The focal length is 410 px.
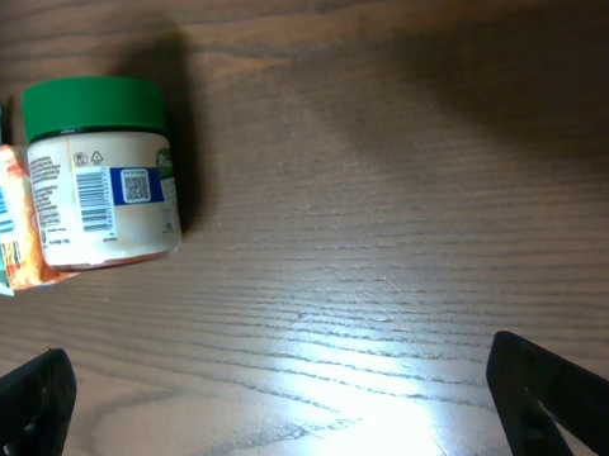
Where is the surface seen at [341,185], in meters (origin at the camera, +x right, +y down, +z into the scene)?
(0.018, -0.021, 0.203)

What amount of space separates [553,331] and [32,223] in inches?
9.82

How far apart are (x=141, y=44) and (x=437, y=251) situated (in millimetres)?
193

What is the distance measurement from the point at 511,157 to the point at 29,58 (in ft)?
0.930

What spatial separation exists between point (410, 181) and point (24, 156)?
7.65 inches

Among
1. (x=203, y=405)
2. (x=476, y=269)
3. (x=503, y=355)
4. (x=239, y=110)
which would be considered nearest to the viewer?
(x=503, y=355)

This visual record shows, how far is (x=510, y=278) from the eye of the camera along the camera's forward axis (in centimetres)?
18.7

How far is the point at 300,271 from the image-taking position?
8.42 inches

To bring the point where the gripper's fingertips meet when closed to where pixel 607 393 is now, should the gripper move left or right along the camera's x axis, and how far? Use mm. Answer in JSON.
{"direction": "right", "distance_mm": 56}

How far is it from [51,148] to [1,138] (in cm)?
13.6

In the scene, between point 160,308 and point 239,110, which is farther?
point 160,308

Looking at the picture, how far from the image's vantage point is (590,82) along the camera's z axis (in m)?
0.171

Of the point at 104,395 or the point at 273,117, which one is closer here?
the point at 273,117

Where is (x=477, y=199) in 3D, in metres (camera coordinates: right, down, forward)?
(0.075, -0.013, 0.187)

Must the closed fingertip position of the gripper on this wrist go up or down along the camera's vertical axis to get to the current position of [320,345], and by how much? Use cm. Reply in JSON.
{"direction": "down", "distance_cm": 2.7}

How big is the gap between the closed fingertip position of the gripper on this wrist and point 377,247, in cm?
11.8

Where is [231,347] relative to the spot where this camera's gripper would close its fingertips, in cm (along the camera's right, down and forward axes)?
(-3.3, 3.3, 13.6)

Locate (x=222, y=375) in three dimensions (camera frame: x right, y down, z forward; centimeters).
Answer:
(-4.7, 8.5, 23.5)

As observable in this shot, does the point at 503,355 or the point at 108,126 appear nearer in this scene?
the point at 503,355

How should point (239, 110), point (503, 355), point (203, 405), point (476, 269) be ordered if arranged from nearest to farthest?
point (503, 355) → point (476, 269) → point (239, 110) → point (203, 405)

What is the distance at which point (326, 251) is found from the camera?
20.9cm

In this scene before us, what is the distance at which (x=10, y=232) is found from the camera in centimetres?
20.0

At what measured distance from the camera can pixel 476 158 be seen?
185mm

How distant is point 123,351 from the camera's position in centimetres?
25.3

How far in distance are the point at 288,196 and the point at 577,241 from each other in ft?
0.416

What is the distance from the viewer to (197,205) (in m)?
0.227

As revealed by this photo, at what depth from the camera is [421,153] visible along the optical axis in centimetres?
19.1
